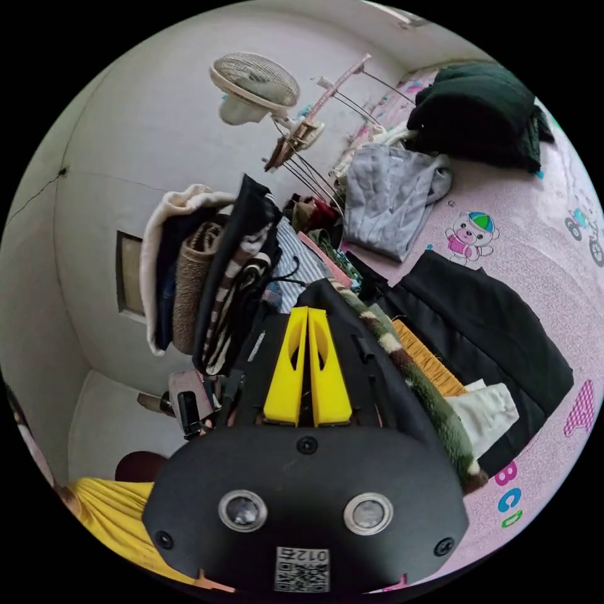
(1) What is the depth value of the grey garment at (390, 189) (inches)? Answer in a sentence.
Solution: The z-distance from the camera to the grey garment at (390, 189) is 16 inches.
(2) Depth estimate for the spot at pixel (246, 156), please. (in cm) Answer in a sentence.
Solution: From the lens, the spot at pixel (246, 156) is about 84 centimetres away.
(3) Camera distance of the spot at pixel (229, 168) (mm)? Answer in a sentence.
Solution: The distance between the lens and the spot at pixel (229, 168) is 854 millimetres.
